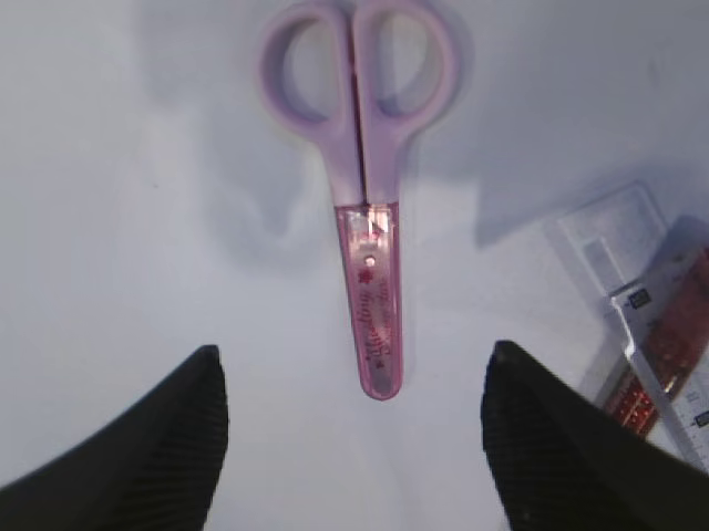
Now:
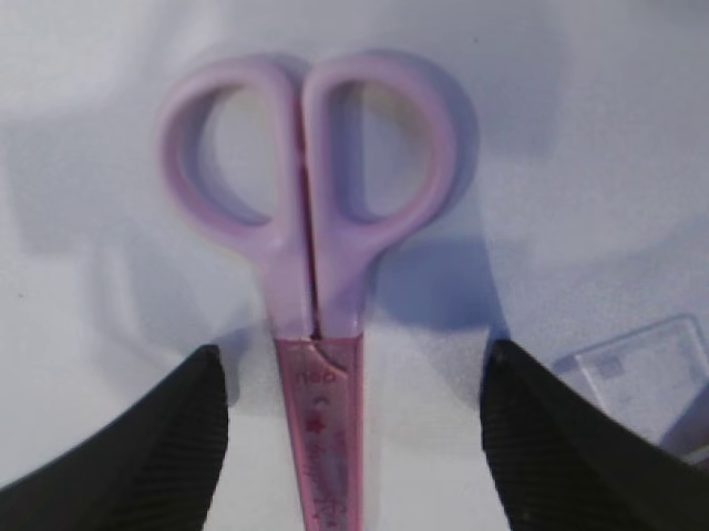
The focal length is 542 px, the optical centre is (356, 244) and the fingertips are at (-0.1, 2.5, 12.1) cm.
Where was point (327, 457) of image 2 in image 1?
[375, 305]
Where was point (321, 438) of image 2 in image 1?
[370, 288]
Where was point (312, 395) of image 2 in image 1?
[363, 253]
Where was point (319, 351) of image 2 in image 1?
[367, 215]
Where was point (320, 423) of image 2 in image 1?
[369, 275]
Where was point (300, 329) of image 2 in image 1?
[353, 198]
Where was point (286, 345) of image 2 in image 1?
[343, 211]
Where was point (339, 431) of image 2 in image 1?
[383, 282]
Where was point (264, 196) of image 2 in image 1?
[326, 102]
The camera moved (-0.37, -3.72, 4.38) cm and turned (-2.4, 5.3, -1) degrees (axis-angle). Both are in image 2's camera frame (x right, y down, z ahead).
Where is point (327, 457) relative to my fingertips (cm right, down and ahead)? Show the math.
Match in image 1: (375, 305)
Lens distortion: small
With the camera's turn undone = (375, 305) rotated by (2.4, -5.3, 1) degrees = (324, 282)
Shift in y = 282 - 457 = -175 px
Pixels from centre = 282 - 244 = 38 px
Depth = (focal length × move down - pixels from centre × move ahead) / shift = (542 × (-3.72) - 38 × 4.38) / (-175) = (-2016.24 - 166.44) / (-175) = -2182.68 / (-175) = 12.5 cm
Right of the camera = (x - centre x) × depth / focal length = (327 - 356) × 12.5 / 542 = -0.7 cm
Down from the camera = (y - centre y) × depth / focal length = (457 - 244) × 12.5 / 542 = 4.9 cm
From the fingertips = (right, down, depth) - fingertips = (-0.7, 4.9, 12.5) - (-0.1, 2.5, 12.1) = (-0.6, 2.4, 0.4) cm
Would closing now pinch that exact spot? no
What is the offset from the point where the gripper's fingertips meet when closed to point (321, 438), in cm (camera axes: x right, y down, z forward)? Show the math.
Match in image 1: (370, 288)
Lens distortion: small
With the camera's turn undone = (370, 288) rotated by (2.4, -5.3, 1) degrees = (319, 265)
Shift in y = 265 - 438 = -173 px
Pixels from centre = 265 - 244 = 21 px
Depth = (focal length × move down - pixels from centre × move ahead) / shift = (542 × (-3.72) - 21 × 4.38) / (-173) = (-2016.24 - 91.98) / (-173) = -2108.22 / (-173) = 12.2 cm
Right of the camera = (x - centre x) × depth / focal length = (321 - 356) × 12.2 / 542 = -0.8 cm
Down from the camera = (y - centre y) × depth / focal length = (438 - 244) × 12.2 / 542 = 4.4 cm
From the fingertips = (right, down, depth) - fingertips = (-0.8, 4.4, 12.2) - (-0.1, 2.5, 12.1) = (-0.7, 1.9, 0.1) cm
Would closing now pinch that exact spot? maybe
